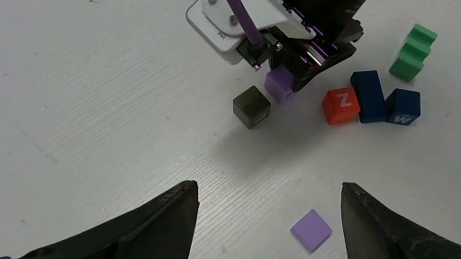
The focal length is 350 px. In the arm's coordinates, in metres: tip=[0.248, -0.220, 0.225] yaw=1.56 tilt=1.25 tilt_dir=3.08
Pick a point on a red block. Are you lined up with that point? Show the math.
Red block: pixel (342, 108)
Going straight down, the gripper lands at: (244, 243)
Offset right in the picture: about 0.097 m
Offset up in the picture: about 0.136 m
Picture right, in the arm's axes = (cos(yaw), sin(yaw)) = (cos(1.56), sin(1.56)) = (0.011, 1.000)
Picture up, in the arm's axes = (-sin(yaw), cos(yaw)) = (-1.000, 0.011)
Move = offset right * picture right + offset up * picture up = 0.097 * (0.011, 1.000) + 0.136 * (-1.000, 0.011) = (-0.135, 0.098) m
Goal = tip + move = (0.248, -0.220) + (-0.135, 0.098) = (0.113, -0.122) m
Distance to move = sqrt((-0.135)^2 + 0.098^2) = 0.167 m
Lined up (within 0.02 m)? 0.167 >= 0.02, so no
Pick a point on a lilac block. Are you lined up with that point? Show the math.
Lilac block: pixel (311, 231)
Going straight down, the gripper lands at: (244, 243)
Offset right in the picture: about 0.065 m
Offset up in the picture: about 0.011 m
Picture right, in the arm's axes = (cos(yaw), sin(yaw)) = (cos(1.56), sin(1.56)) = (0.011, 1.000)
Picture up, in the arm's axes = (-sin(yaw), cos(yaw)) = (-1.000, 0.011)
Move = offset right * picture right + offset up * picture up = 0.065 * (0.011, 1.000) + 0.011 * (-1.000, 0.011) = (-0.010, 0.065) m
Goal = tip + move = (0.248, -0.220) + (-0.010, 0.065) = (0.238, -0.155) m
Distance to move = sqrt((-0.010)^2 + 0.065^2) = 0.066 m
Lined up (within 0.02 m)? 0.066 >= 0.02, so no
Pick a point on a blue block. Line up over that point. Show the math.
Blue block: pixel (366, 84)
Going straight down, the gripper lands at: (244, 243)
Offset right in the picture: about 0.131 m
Offset up in the picture: about 0.177 m
Picture right, in the arm's axes = (cos(yaw), sin(yaw)) = (cos(1.56), sin(1.56)) = (0.011, 1.000)
Picture up, in the arm's axes = (-sin(yaw), cos(yaw)) = (-1.000, 0.011)
Move = offset right * picture right + offset up * picture up = 0.131 * (0.011, 1.000) + 0.177 * (-1.000, 0.011) = (-0.176, 0.133) m
Goal = tip + move = (0.248, -0.220) + (-0.176, 0.133) = (0.072, -0.087) m
Distance to move = sqrt((-0.176)^2 + 0.133^2) = 0.221 m
Lined up already (within 0.02 m)? 0.221 >= 0.02, so no
